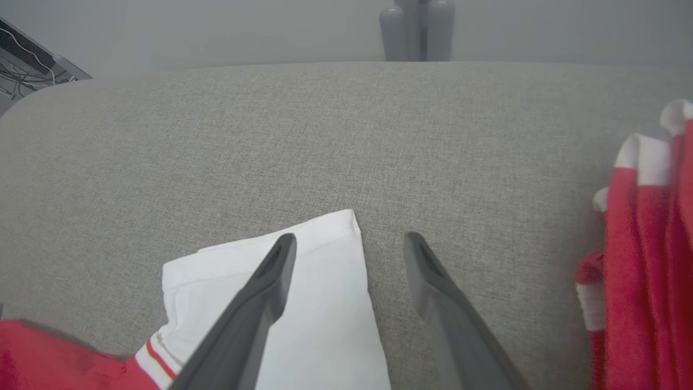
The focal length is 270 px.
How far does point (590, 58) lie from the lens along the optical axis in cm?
41.1

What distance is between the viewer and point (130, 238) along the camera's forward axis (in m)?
0.195

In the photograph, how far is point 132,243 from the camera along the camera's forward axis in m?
0.193

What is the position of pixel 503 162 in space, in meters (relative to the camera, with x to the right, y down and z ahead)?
(0.092, -0.018, 0.154)

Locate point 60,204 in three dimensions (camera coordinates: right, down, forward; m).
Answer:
(-0.265, 0.010, 0.237)

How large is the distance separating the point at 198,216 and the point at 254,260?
61 millimetres

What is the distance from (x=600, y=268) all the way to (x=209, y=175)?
0.764 feet

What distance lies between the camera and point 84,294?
0.187 m

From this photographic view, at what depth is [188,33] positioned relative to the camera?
1.829 ft

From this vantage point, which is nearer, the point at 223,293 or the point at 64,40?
the point at 223,293

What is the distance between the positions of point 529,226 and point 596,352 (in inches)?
2.28

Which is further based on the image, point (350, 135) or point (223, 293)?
point (350, 135)

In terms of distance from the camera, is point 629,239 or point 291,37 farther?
point 291,37

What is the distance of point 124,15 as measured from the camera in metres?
0.550

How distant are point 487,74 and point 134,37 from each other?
0.785m

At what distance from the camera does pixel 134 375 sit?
145 millimetres

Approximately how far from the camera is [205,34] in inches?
21.65

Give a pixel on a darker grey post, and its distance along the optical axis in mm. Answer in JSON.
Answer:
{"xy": [417, 27], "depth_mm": 440}
